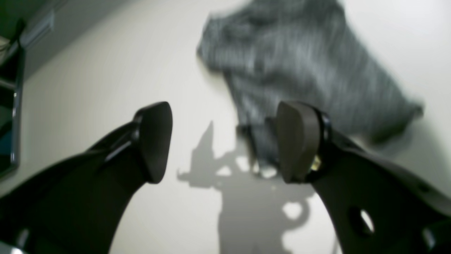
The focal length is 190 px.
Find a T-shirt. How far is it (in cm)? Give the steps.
Location: (302, 66)
Opposite edges: (238, 113), (361, 43)
Apparent size = √((361 − 238)² + (113 − 43)²) = 142 px
True size ≈ 16.4 cm
Depth = focal length × true size / apparent size = 190 × 16.4 / 142 = 21.9 cm
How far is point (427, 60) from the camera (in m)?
0.193
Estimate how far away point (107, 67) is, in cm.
37.3
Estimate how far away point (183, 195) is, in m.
0.267
